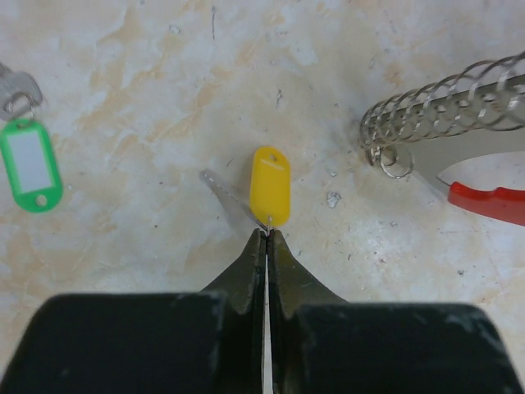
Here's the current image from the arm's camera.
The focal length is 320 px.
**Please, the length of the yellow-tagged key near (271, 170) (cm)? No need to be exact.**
That's around 4 cm.

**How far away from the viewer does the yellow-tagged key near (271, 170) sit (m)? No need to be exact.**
Somewhere near 0.17 m.

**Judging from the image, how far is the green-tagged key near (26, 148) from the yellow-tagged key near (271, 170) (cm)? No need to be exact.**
My estimate is 13 cm.

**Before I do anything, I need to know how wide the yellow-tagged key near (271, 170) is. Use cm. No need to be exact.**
Close to 2 cm.

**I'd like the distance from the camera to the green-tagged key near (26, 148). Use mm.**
Somewhere near 162 mm.

